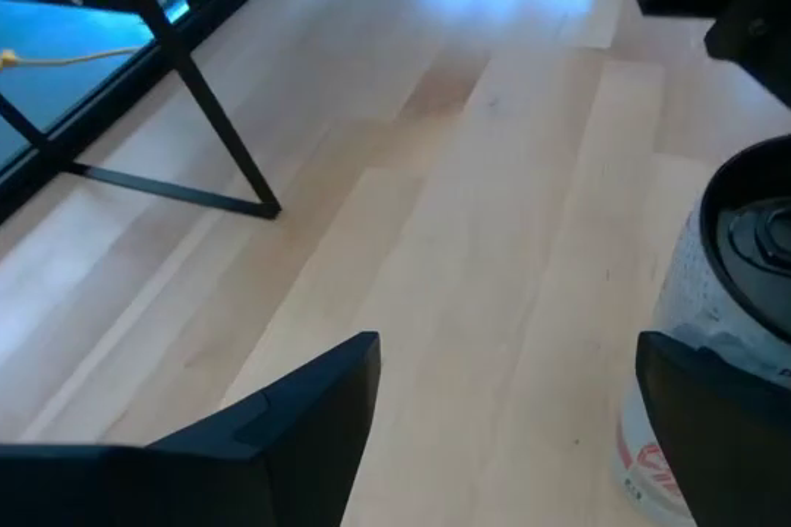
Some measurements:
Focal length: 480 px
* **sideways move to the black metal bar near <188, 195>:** left by 0.204 meters
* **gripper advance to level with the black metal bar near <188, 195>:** 0.229 meters
